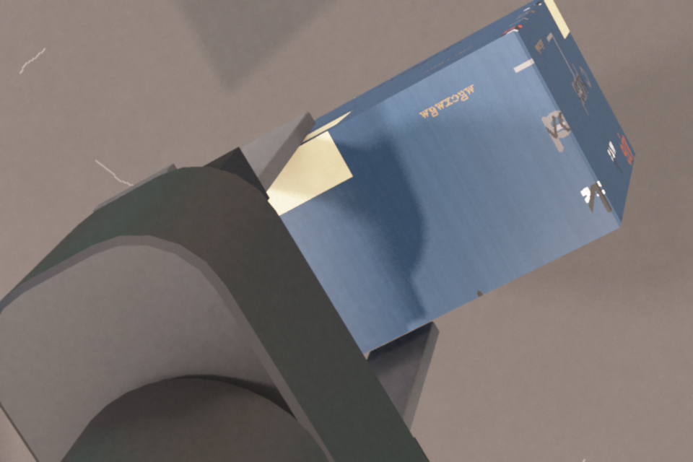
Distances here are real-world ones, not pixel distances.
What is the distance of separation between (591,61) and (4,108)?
0.830 ft

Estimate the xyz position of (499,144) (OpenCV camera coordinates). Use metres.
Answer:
(0.041, -0.023, 0.445)

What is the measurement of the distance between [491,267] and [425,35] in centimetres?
28.4

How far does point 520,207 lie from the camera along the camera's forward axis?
1.469 feet

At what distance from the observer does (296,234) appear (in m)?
0.462

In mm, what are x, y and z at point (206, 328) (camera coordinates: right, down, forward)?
(-27, 19, 320)

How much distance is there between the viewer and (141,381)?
0.326 m

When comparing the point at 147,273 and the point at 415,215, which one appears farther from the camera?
the point at 415,215

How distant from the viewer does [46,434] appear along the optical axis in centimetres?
33.3

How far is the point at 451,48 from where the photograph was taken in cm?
52.2

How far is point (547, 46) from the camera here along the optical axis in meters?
0.473

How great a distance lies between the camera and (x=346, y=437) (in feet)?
1.108

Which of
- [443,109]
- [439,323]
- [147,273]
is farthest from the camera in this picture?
[439,323]

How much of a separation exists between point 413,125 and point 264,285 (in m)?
0.124

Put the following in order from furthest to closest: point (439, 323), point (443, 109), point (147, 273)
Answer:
point (439, 323) → point (443, 109) → point (147, 273)

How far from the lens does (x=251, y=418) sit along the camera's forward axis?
12.20 inches

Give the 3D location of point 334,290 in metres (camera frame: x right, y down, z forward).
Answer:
(-0.003, 0.017, 0.464)

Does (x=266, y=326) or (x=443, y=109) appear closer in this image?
(x=266, y=326)

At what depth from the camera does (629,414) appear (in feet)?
2.313

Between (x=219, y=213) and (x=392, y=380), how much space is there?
134 millimetres

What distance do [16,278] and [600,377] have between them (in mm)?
251

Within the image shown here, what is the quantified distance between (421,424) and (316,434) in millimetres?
381
